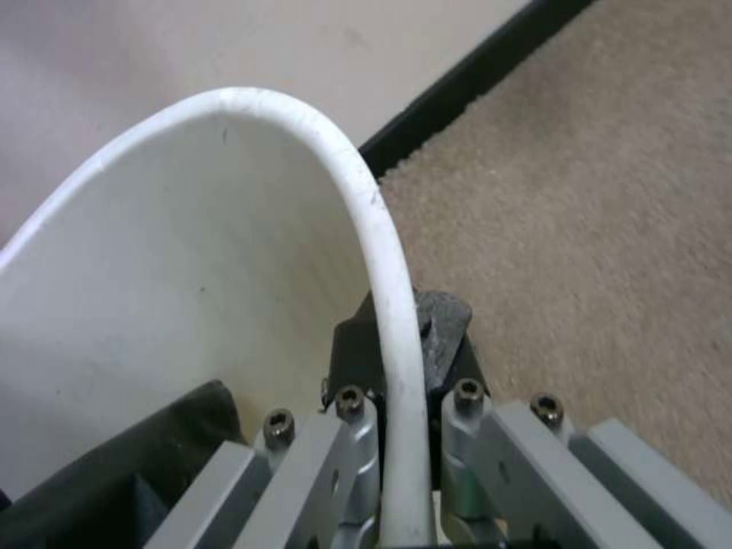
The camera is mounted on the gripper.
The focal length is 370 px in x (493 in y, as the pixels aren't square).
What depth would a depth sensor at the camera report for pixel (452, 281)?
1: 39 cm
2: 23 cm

1

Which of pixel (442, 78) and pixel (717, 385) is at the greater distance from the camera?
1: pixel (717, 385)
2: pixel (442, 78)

2

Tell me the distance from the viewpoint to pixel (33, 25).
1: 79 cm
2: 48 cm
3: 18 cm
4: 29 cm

4

